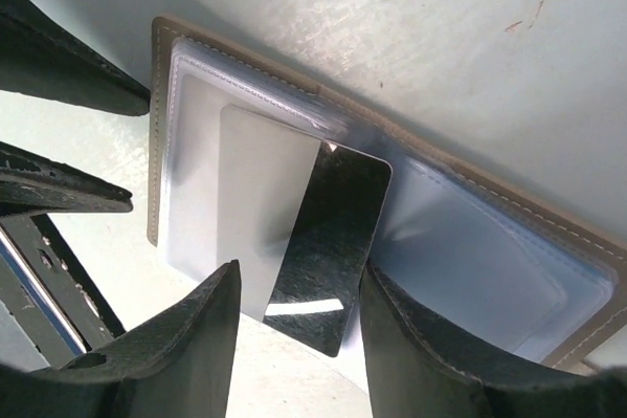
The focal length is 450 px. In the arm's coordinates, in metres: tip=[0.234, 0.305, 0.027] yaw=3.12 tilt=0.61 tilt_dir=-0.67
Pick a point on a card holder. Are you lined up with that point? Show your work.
Card holder: at (516, 271)
Where the gripper would land, going straight down: (298, 271)
Error right in the image ~ 0.063 m
Error up in the image ~ 0.016 m
Image right, in the arm's axes = (cos(yaw), sin(yaw)) = (cos(3.12), sin(3.12)) = (-1.000, 0.022)
Image up, in the arm's axes = (-sin(yaw), cos(yaw)) = (-0.022, -1.000)
Move = error right * image right + error up * image up = 0.063 * (-1.000, 0.022) + 0.016 * (-0.022, -1.000) = (-0.063, -0.015) m
Target = tip + move = (0.234, 0.305) + (-0.063, -0.015) = (0.171, 0.290) m
Distance to move = sqrt((-0.063)**2 + (-0.015)**2) = 0.065 m
Lined up (within 0.02 m)? 0.065 >= 0.02, so no
